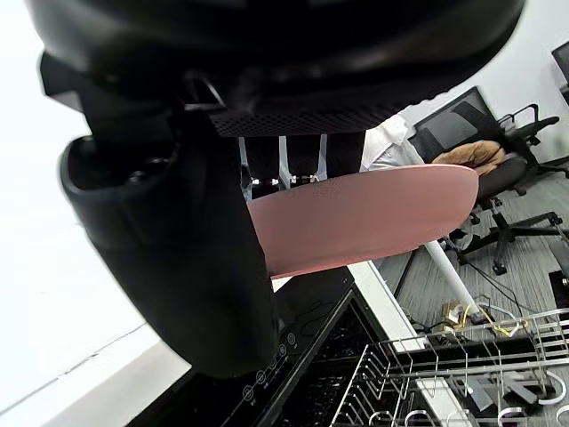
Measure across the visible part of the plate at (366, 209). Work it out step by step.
True span ≈ 3.1 cm
Endpoints: (359, 173), (377, 258)
Span in the image = √((377 − 359)² + (258 − 173)²) = 87 px
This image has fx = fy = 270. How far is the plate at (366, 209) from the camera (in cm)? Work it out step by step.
Depth = focal length × true span / span in the image = 270 × 3.1 / 87 = 9.6 cm
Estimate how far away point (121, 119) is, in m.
0.048
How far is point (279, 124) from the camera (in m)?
0.075
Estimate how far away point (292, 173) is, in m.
0.147
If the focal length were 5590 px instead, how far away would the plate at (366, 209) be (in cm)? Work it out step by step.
Depth = focal length × true span / span in the image = 5590 × 3.1 / 87 = 199.2 cm
